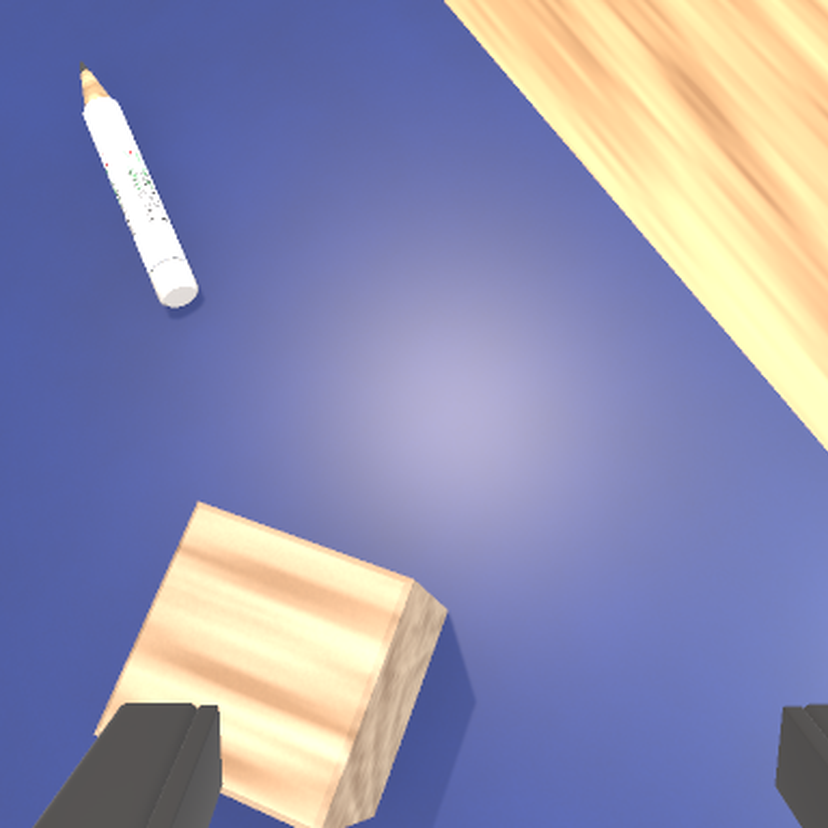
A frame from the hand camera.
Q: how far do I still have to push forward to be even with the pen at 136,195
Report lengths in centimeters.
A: Roughly 16.8 cm.
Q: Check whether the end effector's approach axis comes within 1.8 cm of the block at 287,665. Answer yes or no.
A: No.
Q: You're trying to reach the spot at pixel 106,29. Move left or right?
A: Left.
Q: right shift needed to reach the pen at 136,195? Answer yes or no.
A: No.
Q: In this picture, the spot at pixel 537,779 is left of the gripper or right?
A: Right.
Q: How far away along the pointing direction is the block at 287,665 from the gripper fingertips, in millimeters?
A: Roughly 61 mm.
